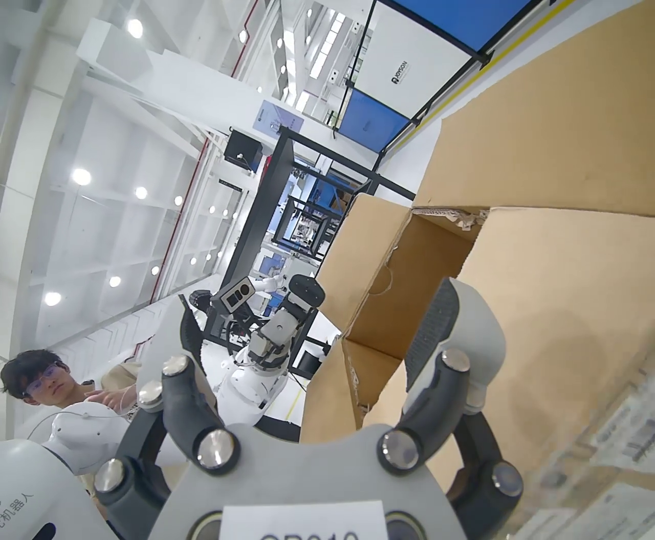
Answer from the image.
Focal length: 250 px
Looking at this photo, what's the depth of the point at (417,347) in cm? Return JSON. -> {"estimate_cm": 9.6}
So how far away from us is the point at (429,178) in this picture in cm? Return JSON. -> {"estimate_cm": 30.4}
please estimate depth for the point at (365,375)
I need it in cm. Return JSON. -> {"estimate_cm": 32.4}
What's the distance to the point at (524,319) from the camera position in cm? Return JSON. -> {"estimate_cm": 12.7}
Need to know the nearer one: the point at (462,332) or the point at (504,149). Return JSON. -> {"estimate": "point at (462,332)"}
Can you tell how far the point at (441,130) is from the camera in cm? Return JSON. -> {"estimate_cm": 30.1}
